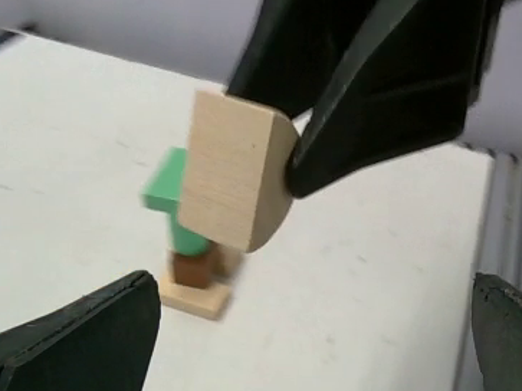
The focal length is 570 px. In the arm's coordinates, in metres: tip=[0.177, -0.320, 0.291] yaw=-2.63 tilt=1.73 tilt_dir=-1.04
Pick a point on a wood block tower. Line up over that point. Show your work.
Wood block tower: at (196, 282)
Where the gripper would land: below the picture
Gap right in the picture ≈ -0.084 m
Gap up in the picture ≈ 0.219 m
Picture right, in the arm's axes = (cos(yaw), sin(yaw)) = (cos(-2.63), sin(-2.63)) = (-0.872, -0.490)
Picture up, in the arm's axes = (-sin(yaw), cos(yaw)) = (0.490, -0.872)
Move = gap right * picture right + gap up * picture up = -0.084 * (-0.872, -0.490) + 0.219 * (0.490, -0.872) = (0.181, -0.150) m
New position = tip + move = (0.177, -0.320) + (0.181, -0.150) = (0.358, -0.470) m
Length of the move = sqrt(0.181^2 + (-0.150)^2) = 0.235 m
Lined up before the move (within 0.02 m)? 0.235 >= 0.02, so no
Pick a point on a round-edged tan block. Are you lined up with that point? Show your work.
Round-edged tan block: at (236, 167)
Where the gripper would land: below the picture
Gap right in the picture ≈ -0.024 m
Gap up in the picture ≈ 0.026 m
Picture right, in the arm's axes = (cos(yaw), sin(yaw)) = (cos(-2.63), sin(-2.63)) = (-0.872, -0.490)
Picture up, in the arm's axes = (-sin(yaw), cos(yaw)) = (0.490, -0.872)
Move = gap right * picture right + gap up * picture up = -0.024 * (-0.872, -0.490) + 0.026 * (0.490, -0.872) = (0.034, -0.011) m
New position = tip + move = (0.177, -0.320) + (0.034, -0.011) = (0.211, -0.331) m
Length of the move = sqrt(0.034^2 + (-0.011)^2) = 0.036 m
Lined up (within 0.02 m)? 0.036 >= 0.02, so no
